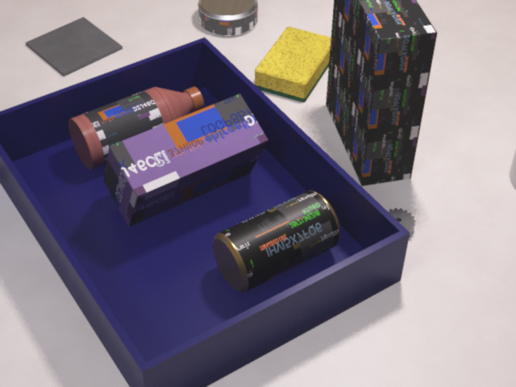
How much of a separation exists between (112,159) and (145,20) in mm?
407

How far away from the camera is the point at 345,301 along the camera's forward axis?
2.882ft

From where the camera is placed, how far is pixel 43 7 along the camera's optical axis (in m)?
1.282

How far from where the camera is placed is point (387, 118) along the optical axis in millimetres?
951

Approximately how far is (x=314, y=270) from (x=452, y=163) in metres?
0.245

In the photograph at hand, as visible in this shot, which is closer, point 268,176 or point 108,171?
point 108,171

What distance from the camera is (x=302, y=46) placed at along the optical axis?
116.3 centimetres

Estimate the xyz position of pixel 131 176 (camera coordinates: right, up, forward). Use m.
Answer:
(-0.130, 0.018, 0.899)

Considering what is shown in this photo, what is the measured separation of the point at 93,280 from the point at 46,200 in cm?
13.7

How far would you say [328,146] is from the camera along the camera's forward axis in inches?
42.08

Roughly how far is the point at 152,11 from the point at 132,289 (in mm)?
522

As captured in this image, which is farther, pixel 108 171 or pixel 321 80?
pixel 321 80

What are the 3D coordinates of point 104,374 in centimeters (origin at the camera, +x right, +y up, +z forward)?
(-14.7, -17.4, 83.5)

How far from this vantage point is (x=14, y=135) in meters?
1.020

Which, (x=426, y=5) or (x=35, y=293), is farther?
(x=426, y=5)

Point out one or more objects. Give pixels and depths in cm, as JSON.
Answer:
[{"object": "can", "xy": [276, 240], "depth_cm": 87.4}, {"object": "box", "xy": [379, 84], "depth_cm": 91.4}]

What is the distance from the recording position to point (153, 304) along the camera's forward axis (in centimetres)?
89.1

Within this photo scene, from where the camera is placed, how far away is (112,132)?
1.000 metres
